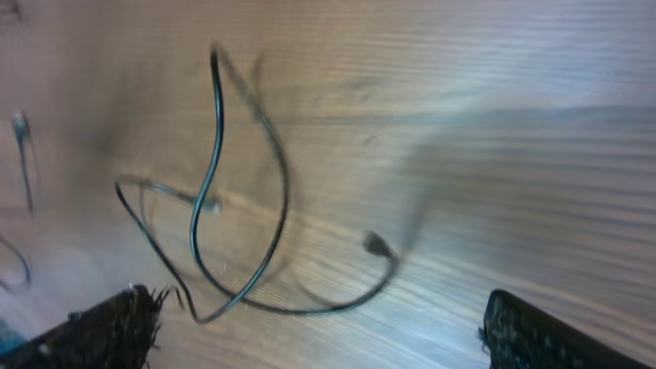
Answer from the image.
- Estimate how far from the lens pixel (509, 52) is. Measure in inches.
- ~8.2 in
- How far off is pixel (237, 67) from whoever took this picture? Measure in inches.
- ~12.2 in
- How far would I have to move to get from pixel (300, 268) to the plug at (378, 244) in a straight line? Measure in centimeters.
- ~8.3 cm
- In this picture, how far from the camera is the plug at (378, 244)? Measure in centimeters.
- ~27.0 cm
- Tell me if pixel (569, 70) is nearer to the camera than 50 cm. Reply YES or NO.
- YES
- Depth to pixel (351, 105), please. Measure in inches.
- ~10.4 in
